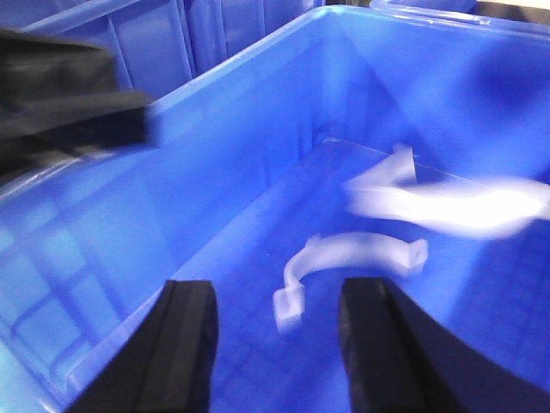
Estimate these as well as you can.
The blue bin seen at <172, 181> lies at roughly 35.0 centimeters from the camera.
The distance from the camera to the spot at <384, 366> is 8.0 centimeters.
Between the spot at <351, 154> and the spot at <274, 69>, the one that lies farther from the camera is the spot at <351, 154>.
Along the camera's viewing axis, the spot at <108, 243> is 31.9 centimeters out.
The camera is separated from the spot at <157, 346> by 8.5 centimeters.
